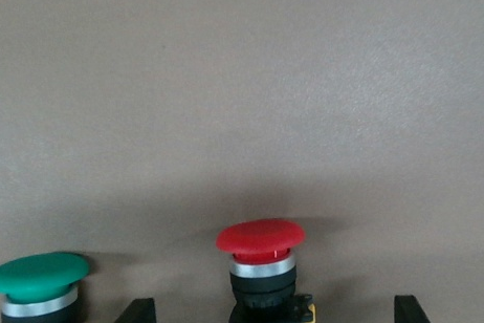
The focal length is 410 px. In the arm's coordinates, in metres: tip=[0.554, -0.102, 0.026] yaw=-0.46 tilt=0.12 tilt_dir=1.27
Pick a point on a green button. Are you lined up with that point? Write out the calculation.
Green button: pixel (38, 278)
Where the gripper would land: (277, 293)
Offset right in the picture ~ -0.105 m
Offset up in the picture ~ 0.008 m
Picture right, in the arm's axes = (cos(yaw), sin(yaw)) = (cos(-0.46), sin(-0.46)) = (0.896, -0.444)
Picture up, in the arm's axes = (-sin(yaw), cos(yaw)) = (0.444, 0.896)
Move = offset right * picture right + offset up * picture up = -0.105 * (0.896, -0.444) + 0.008 * (0.444, 0.896) = (-0.091, 0.054) m
New position = tip + move = (0.554, -0.102) + (-0.091, 0.054) = (0.463, -0.048) m
Length of the move = sqrt((-0.091)**2 + 0.054**2) = 0.106 m
Lined up (within 0.02 m)? 0.106 >= 0.02, so no
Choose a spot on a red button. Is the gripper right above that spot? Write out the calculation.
Red button: pixel (261, 241)
Where the gripper would land: (277, 293)
Offset right in the picture ~ -0.007 m
Offset up in the picture ~ 0.023 m
Picture right, in the arm's axes = (cos(yaw), sin(yaw)) = (cos(-0.46), sin(-0.46)) = (0.896, -0.444)
Picture up, in the arm's axes = (-sin(yaw), cos(yaw)) = (0.444, 0.896)
Move = offset right * picture right + offset up * picture up = -0.007 * (0.896, -0.444) + 0.023 * (0.444, 0.896) = (0.004, 0.024) m
New position = tip + move = (0.554, -0.102) + (0.004, 0.024) = (0.558, -0.078) m
Length of the move = sqrt(0.004**2 + 0.024**2) = 0.024 m
Lined up (within 0.02 m)? 0.024 >= 0.02, so no
